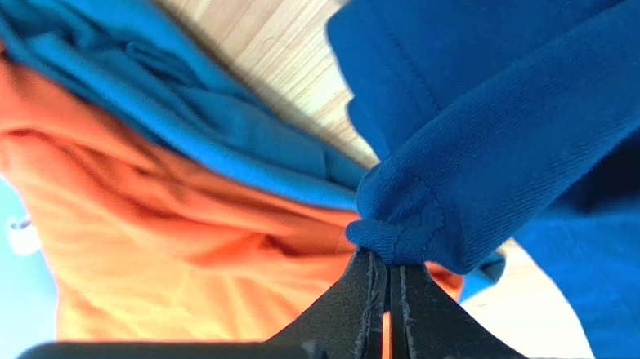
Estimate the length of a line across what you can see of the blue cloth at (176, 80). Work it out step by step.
Actual span ≈ 4.1 cm
Endpoints: (144, 136), (197, 46)
Span in the image = sqrt((197 - 144)^2 + (136 - 46)^2) = 104 px
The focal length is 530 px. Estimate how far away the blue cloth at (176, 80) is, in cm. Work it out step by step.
Distance from the camera = focal length * actual span / span in the image = 530 * 4.1 / 104 = 20.9 cm
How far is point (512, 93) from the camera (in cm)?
13.1
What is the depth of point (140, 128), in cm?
20.6
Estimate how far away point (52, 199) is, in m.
0.213
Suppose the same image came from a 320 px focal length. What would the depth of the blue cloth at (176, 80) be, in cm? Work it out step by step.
Distance from the camera = focal length * actual span / span in the image = 320 * 4.1 / 104 = 12.6 cm
